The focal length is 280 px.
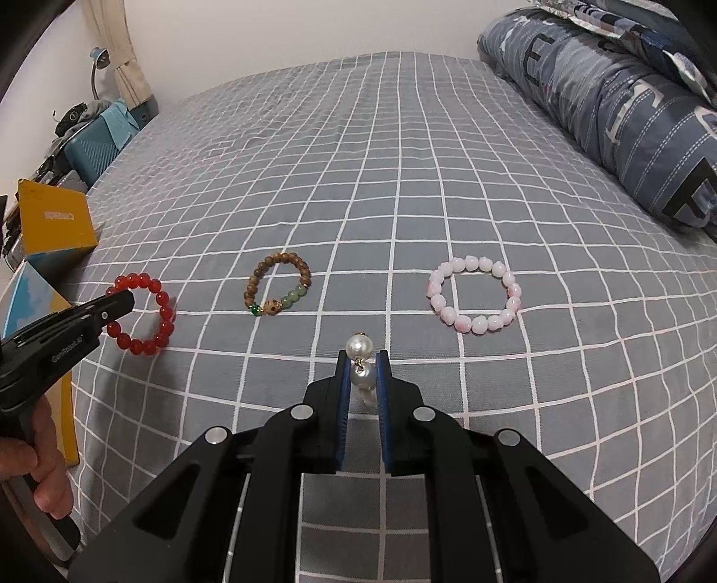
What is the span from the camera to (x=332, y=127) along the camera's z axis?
1.478ft

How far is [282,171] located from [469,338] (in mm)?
329

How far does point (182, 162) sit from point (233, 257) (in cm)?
44.3

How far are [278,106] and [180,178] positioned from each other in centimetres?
34.9

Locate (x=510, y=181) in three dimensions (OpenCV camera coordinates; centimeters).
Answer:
(18.3, -14.0, 29.4)

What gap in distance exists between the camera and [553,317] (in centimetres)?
17.5

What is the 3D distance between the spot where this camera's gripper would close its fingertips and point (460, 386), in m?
0.07

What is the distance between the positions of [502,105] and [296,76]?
2.153ft

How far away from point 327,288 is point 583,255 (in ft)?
0.79

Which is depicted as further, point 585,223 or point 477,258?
point 585,223

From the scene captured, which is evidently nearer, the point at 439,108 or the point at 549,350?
the point at 549,350

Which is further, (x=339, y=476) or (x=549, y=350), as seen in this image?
(x=549, y=350)

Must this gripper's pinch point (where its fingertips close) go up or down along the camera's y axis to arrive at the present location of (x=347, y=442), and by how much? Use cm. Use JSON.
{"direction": "down", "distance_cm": 5.2}

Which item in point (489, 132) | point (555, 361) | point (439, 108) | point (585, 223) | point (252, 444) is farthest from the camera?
point (439, 108)

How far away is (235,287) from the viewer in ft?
0.73

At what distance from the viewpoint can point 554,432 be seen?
0.13 meters

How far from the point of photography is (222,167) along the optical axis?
404mm

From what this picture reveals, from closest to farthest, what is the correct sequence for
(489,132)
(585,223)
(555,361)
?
(555,361) < (585,223) < (489,132)

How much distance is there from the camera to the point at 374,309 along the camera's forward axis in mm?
197

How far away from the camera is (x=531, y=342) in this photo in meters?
0.17

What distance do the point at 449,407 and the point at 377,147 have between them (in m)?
0.37

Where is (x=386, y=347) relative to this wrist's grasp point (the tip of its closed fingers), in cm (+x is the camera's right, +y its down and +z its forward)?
(1.2, 0.0, 5.0)

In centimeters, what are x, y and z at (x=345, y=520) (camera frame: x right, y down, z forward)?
(-1.2, 13.0, 11.8)

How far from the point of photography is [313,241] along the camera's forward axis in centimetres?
24.8

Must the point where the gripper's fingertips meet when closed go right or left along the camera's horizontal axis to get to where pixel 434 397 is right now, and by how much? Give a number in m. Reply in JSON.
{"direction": "right", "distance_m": 0.041}

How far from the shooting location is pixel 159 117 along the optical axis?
76.1cm

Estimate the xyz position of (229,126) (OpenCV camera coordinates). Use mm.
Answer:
(-354, -429, 560)
